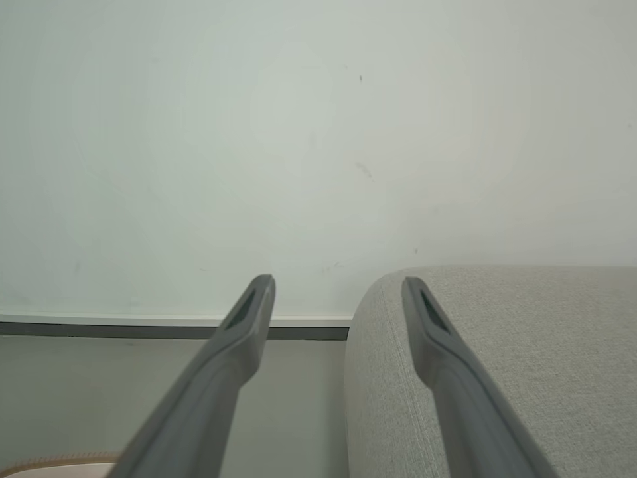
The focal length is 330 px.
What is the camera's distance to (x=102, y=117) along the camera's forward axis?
630mm

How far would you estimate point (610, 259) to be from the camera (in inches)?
28.03

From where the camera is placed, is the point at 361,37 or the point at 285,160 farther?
the point at 285,160

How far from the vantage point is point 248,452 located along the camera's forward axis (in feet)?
1.814

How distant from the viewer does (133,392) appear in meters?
0.672

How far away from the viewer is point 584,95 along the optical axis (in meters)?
0.582

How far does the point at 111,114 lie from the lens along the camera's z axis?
628 millimetres

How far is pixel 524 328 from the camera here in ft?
1.025

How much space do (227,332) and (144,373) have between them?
78.4 centimetres

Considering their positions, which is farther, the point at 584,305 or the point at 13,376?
the point at 13,376

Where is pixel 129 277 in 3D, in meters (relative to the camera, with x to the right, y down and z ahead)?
(-0.432, 0.090, 0.760)

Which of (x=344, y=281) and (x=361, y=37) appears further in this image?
(x=344, y=281)

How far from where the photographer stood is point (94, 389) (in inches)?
26.74

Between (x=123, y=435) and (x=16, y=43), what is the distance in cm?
71.3

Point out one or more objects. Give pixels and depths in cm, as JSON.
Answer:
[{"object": "seat", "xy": [581, 366], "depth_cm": 26.0}]

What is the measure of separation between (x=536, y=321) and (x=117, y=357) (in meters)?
0.852

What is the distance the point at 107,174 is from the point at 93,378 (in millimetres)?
438

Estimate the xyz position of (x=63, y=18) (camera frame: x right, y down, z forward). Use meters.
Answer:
(-0.425, -0.367, 0.570)
